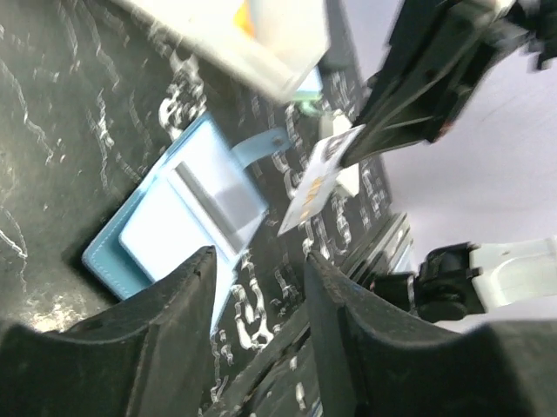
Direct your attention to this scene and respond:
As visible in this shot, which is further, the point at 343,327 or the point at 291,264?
the point at 291,264

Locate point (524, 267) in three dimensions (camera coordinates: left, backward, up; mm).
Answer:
(-276, -428, -66)

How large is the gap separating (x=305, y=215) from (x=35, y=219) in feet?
0.596

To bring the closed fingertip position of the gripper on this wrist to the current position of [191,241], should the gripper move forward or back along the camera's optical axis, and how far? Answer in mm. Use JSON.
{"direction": "forward", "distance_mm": 103}

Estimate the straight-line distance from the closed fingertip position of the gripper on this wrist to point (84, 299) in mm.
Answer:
110

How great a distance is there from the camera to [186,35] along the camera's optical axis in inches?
10.10

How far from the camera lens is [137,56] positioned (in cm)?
25.7

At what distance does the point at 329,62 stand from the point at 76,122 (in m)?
0.386

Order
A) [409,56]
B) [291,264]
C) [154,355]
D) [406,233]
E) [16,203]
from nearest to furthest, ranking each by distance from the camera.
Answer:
[154,355] < [16,203] < [409,56] < [291,264] < [406,233]

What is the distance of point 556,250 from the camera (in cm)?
41.8

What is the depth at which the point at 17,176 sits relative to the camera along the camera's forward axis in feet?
0.582

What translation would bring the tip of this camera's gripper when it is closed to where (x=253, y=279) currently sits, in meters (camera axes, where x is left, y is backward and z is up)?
(0.014, -0.175, -0.042)

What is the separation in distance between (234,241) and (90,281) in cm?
11.6

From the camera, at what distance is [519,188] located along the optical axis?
676mm

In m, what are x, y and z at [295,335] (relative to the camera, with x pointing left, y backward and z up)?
(-0.017, -0.371, -0.126)

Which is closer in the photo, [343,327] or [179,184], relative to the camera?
[343,327]

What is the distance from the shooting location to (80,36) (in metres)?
0.220

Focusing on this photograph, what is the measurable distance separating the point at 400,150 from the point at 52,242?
2.210ft

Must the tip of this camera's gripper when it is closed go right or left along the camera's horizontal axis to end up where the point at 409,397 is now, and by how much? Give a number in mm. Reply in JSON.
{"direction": "right", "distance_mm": 25}

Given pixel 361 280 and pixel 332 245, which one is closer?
pixel 332 245

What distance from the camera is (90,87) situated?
0.220 m

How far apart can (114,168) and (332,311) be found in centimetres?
18.5

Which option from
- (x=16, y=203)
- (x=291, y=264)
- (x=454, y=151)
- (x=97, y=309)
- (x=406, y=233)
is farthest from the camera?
(x=406, y=233)

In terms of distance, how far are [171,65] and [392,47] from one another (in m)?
0.162

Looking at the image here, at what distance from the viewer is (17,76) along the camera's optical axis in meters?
0.186

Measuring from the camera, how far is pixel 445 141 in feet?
2.318

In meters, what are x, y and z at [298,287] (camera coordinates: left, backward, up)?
(-0.020, -0.386, -0.081)
